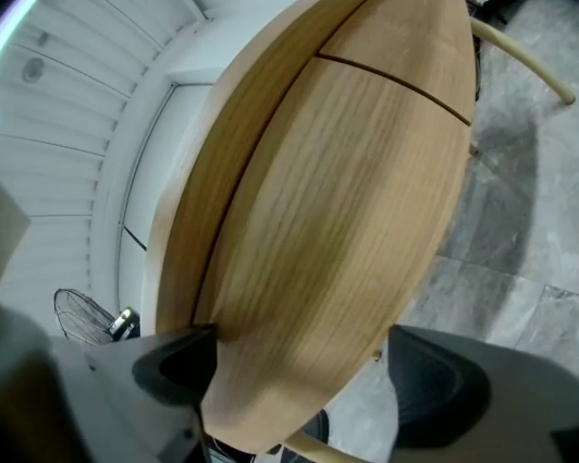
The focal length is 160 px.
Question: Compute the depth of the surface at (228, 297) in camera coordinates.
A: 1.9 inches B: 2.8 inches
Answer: B: 2.8 inches

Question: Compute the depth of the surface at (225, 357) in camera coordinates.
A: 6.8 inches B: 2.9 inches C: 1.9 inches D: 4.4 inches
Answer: B: 2.9 inches

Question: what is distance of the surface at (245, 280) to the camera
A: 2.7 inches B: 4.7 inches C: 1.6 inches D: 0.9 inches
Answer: A: 2.7 inches

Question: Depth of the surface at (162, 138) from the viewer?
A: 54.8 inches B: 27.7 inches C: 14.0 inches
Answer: A: 54.8 inches

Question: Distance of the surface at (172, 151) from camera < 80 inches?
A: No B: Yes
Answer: B: Yes

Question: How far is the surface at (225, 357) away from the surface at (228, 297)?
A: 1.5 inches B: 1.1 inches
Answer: A: 1.5 inches

